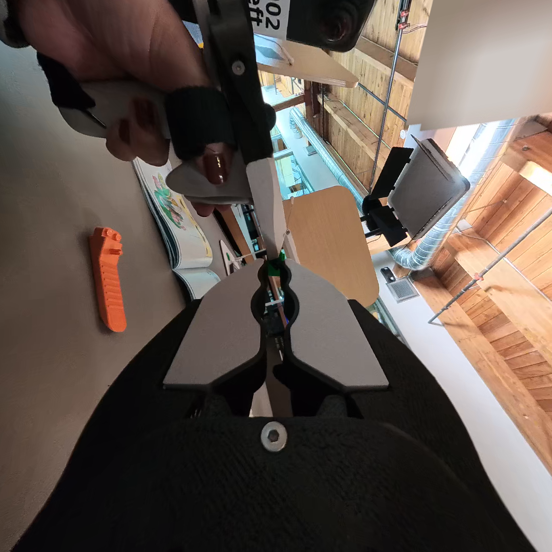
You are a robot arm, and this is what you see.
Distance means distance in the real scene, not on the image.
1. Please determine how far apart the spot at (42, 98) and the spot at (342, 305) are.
23.7 centimetres
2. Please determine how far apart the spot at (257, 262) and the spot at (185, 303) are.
18.2 centimetres
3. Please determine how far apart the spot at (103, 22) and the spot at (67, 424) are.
17.6 centimetres
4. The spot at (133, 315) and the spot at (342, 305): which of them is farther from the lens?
The spot at (133, 315)
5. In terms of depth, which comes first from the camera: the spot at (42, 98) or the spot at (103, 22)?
The spot at (103, 22)
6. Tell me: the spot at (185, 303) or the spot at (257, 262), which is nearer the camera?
The spot at (257, 262)
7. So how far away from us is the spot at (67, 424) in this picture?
10.6 centimetres
